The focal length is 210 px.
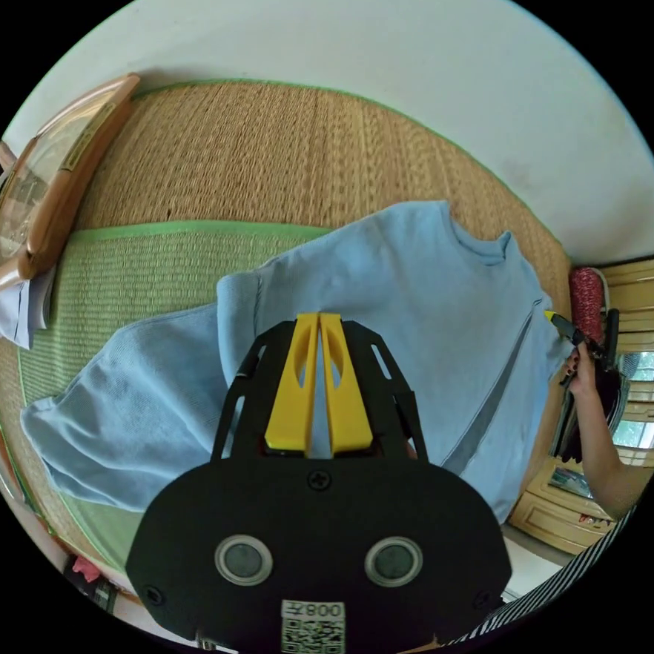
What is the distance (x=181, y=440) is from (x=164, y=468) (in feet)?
0.176

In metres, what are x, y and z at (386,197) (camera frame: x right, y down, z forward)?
(0.082, -0.174, 0.245)

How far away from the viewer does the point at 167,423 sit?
16.8cm

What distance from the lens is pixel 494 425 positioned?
31.0 cm

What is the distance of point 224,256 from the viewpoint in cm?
18.9

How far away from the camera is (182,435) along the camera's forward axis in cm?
17.2

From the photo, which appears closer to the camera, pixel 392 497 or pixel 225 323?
pixel 392 497

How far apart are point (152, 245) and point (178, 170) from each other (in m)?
0.101

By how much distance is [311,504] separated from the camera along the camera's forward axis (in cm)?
4.2

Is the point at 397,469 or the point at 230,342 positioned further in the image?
the point at 230,342

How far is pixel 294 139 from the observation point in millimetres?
206

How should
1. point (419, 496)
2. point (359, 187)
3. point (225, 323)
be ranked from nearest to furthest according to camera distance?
point (419, 496)
point (225, 323)
point (359, 187)

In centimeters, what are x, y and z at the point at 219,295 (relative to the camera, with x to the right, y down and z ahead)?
(-8.7, -2.6, 15.5)

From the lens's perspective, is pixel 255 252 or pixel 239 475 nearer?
pixel 239 475

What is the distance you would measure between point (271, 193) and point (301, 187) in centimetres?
3.6

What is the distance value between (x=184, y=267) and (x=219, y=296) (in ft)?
0.229

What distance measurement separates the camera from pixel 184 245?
175mm

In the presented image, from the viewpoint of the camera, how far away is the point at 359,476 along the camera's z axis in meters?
0.049

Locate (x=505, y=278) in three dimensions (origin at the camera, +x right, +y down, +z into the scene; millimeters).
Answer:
(347, -92, 311)

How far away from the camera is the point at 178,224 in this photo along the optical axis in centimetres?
17.1

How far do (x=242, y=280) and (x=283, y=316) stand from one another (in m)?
0.056

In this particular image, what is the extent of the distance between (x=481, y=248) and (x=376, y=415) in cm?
37.3

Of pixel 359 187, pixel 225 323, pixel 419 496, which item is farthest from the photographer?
pixel 359 187
